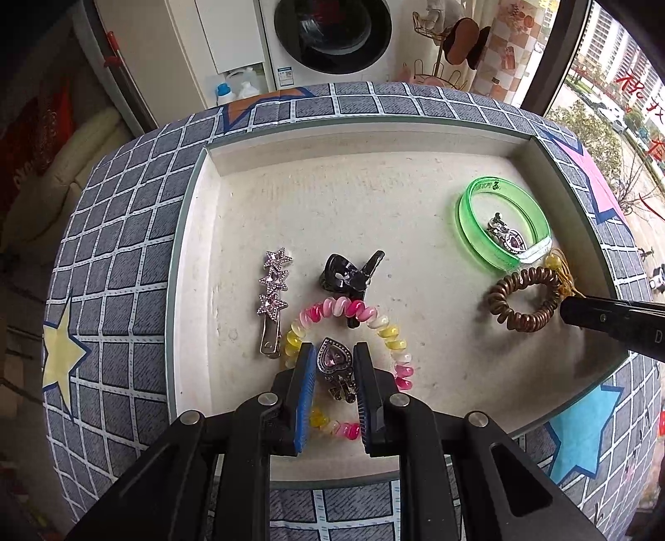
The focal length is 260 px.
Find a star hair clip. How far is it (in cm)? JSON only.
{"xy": [273, 280], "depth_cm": 14.0}
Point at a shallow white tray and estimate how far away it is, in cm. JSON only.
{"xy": [356, 188], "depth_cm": 16.8}
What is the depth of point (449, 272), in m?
0.143
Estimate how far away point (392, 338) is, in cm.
11.6
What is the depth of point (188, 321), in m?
0.123
